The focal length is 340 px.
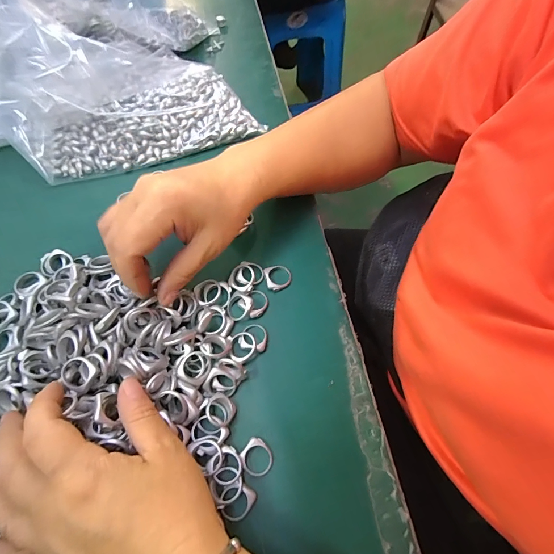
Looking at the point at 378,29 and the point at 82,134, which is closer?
the point at 82,134

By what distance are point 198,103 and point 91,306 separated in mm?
230

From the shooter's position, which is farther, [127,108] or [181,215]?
[127,108]

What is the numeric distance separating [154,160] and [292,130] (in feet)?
0.488

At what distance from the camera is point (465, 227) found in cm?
22.2

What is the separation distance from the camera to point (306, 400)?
0.244 meters

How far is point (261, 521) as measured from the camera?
0.209 meters

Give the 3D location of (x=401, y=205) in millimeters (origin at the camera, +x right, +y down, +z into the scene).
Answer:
(138, -80, 379)

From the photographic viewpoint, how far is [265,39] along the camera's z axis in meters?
0.429

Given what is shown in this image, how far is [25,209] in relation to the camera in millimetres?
328

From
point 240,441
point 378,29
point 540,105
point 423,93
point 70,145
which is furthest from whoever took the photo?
point 378,29

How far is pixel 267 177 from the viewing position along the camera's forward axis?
254 mm

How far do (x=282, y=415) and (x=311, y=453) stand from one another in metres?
0.031

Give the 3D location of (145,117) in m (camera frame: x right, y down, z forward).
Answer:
(-0.135, -0.165, 0.351)

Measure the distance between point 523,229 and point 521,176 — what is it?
3.0cm

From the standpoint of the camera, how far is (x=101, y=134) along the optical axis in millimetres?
351

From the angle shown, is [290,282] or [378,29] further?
[378,29]

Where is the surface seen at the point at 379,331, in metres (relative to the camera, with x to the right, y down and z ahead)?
(0.106, 0.056, 0.352)

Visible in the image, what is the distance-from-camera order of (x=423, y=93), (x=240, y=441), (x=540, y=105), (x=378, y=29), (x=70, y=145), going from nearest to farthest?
(x=540, y=105)
(x=240, y=441)
(x=423, y=93)
(x=70, y=145)
(x=378, y=29)

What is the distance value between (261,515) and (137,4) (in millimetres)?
498

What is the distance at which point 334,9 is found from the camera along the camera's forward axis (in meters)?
0.899

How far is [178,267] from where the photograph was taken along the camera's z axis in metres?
0.239

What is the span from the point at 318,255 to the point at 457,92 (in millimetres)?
152
